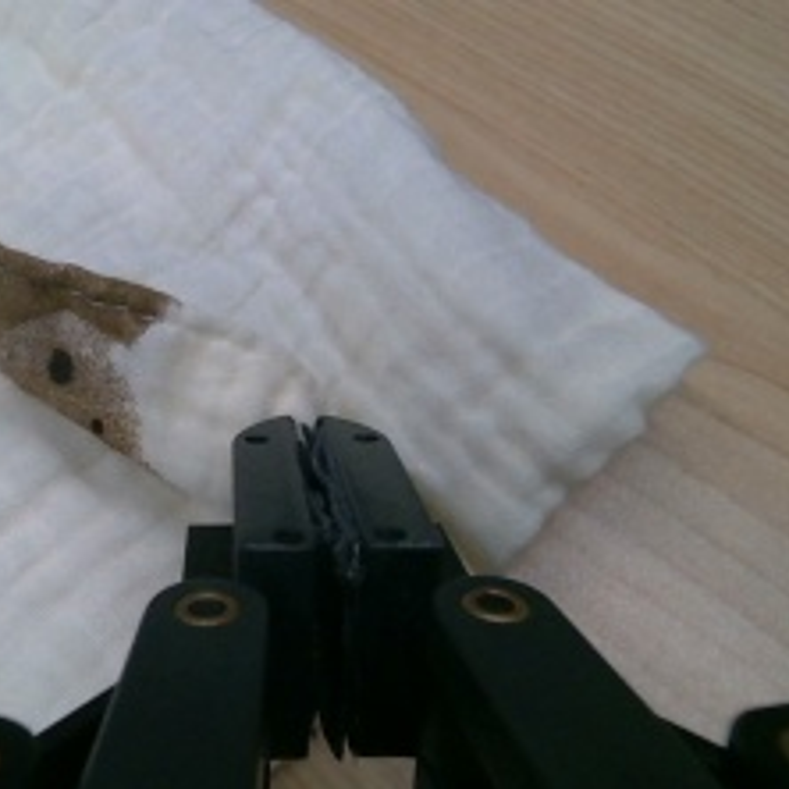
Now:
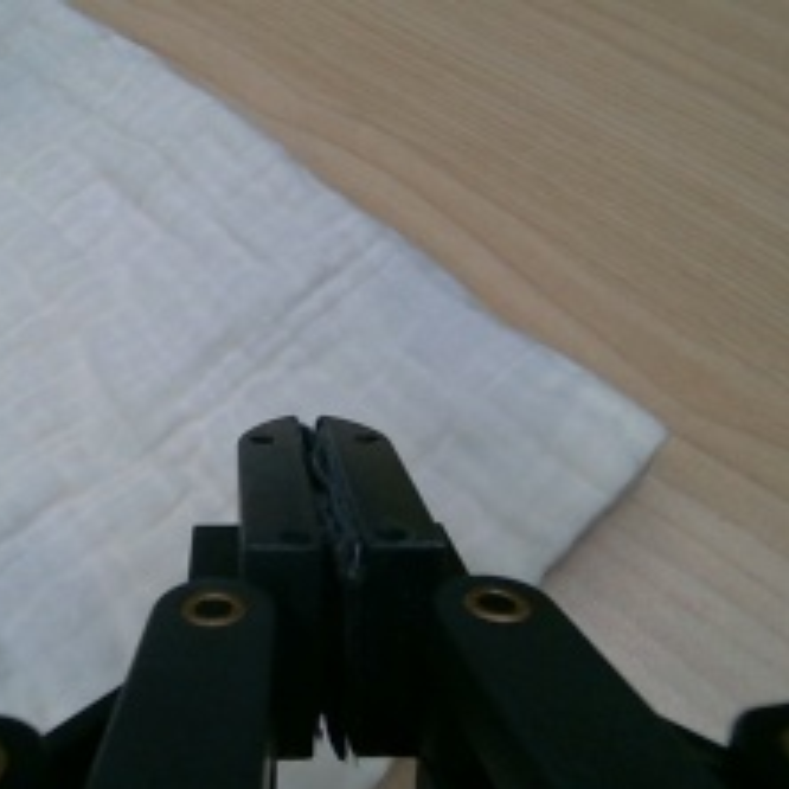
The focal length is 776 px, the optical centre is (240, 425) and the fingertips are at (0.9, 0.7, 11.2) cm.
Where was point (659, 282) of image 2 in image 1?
[612, 174]
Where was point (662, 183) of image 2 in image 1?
[618, 49]
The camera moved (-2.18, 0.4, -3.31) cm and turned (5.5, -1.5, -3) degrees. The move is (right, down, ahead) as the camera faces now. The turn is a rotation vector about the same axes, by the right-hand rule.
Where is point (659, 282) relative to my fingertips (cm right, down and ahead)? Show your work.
In image 1: (612, 174)
Lens distortion: small
Without the rotation = (612, 174) rotated by (-5.5, 1.5, 3) degrees = (638, 271)
Disparity in x = 638 - 659 = -21 px
Pixels from centre = 638 - 240 = 398 px
Depth = (focal length * move right - pixels from centre * move ahead) / disparity = (776 * (-2.18) - 398 * (-3.31)) / (-21) = (-1691.68 - (-1317.38)) / (-21) = -374.3 / (-21) = 17.8 cm
Right of the camera = (x - centre x) * depth / focal length = (659 - 240) * 17.8 / 776 = 9.6 cm
Down from the camera = (y - centre y) * depth / focal length = (282 - 425) * 17.8 / 776 = -3.3 cm
From the fingertips = (right, down, depth) - fingertips = (9.6, -3.3, 17.8) - (0.9, 0.7, 11.2) = (8.7, -4.0, 6.6) cm
Would closing now pinch that exact spot? no
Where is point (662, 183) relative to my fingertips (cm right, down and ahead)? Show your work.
In image 1: (618, 49)
Lens distortion: small
Without the rotation = (618, 49) rotated by (-5.5, 1.5, 3) degrees = (645, 153)
Disparity in y = 153 - 183 = -30 px
Pixels from centre = 153 - 425 = -272 px
Depth = (focal length * move down - pixels from centre * move ahead) / disparity = (776 * 0.4 - (-272) * (-3.31)) / (-30) = (310.4 - 900.32) / (-30) = -589.92 / (-30) = 19.7 cm
Right of the camera = (x - centre x) * depth / focal length = (662 - 240) * 19.7 / 776 = 10.7 cm
Down from the camera = (y - centre y) * depth / focal length = (183 - 425) * 19.7 / 776 = -6.1 cm
From the fingertips = (right, down, depth) - fingertips = (10.7, -6.1, 19.7) - (0.9, 0.7, 11.2) = (9.8, -6.8, 8.5) cm
Would closing now pinch that exact spot? no
